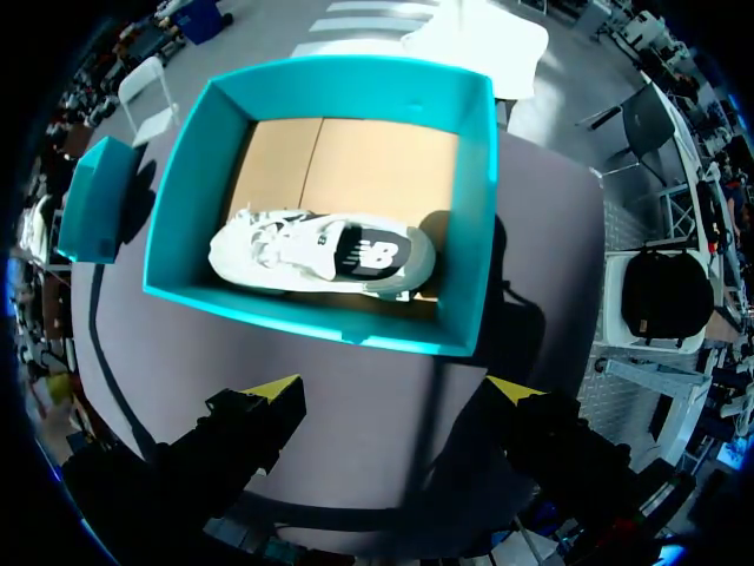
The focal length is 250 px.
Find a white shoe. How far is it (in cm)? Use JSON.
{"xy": [319, 250], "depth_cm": 21.3}
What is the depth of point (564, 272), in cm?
33.7
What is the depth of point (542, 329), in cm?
33.8
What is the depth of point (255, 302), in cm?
24.3
